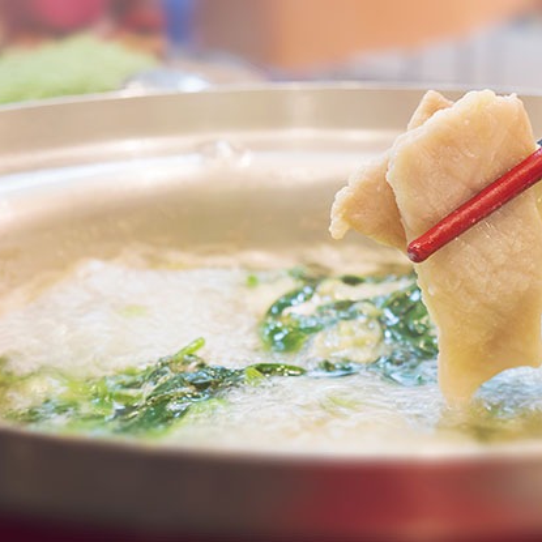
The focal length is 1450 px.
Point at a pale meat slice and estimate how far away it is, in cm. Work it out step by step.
Pixel: (481, 257)
Opposite edges: (460, 101), (489, 378)
Size in the image = √((489 − 460)² + (378 − 101)²) = 279 px
Actual size ≈ 6.8 cm
Depth = focal length × actual size / size in the image = 1450 × 6.8 / 279 = 35.3 cm
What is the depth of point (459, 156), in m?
0.349
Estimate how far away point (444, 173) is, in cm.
34.9
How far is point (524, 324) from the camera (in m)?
0.360
